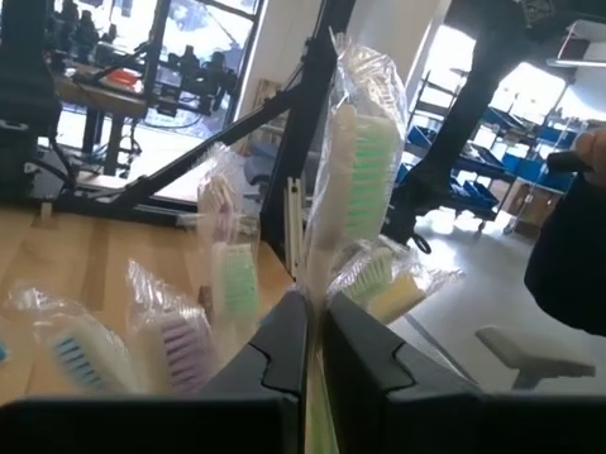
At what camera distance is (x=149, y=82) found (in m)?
1.849

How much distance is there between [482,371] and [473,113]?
6.250ft

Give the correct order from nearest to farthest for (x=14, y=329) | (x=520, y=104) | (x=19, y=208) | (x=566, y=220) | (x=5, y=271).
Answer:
(x=14, y=329), (x=5, y=271), (x=19, y=208), (x=566, y=220), (x=520, y=104)

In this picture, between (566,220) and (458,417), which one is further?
(566,220)

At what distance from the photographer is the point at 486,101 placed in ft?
2.007

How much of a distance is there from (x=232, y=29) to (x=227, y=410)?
16.132 feet

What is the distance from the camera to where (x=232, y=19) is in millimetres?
4351

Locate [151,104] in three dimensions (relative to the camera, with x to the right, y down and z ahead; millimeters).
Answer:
(-662, -533, 1744)

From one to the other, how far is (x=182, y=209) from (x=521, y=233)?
18.915 feet

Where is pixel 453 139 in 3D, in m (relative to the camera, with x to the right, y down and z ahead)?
(0.233, -0.136, 0.652)

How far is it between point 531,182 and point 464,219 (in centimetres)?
88.2

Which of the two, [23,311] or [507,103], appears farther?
[507,103]

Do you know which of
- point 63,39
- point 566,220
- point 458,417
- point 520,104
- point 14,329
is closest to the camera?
point 458,417

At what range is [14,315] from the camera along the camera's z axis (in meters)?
0.314

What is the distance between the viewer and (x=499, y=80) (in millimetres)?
593

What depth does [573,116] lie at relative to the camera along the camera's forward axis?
186.30 inches

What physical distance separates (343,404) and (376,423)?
0.059 feet

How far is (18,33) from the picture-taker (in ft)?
1.393

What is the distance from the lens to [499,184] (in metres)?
5.056

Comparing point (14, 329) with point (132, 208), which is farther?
point (132, 208)

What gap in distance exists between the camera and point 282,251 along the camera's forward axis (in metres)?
0.608

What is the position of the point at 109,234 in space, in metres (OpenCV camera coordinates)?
(-0.240, 0.009, 0.492)

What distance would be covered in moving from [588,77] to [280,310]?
18.967 ft
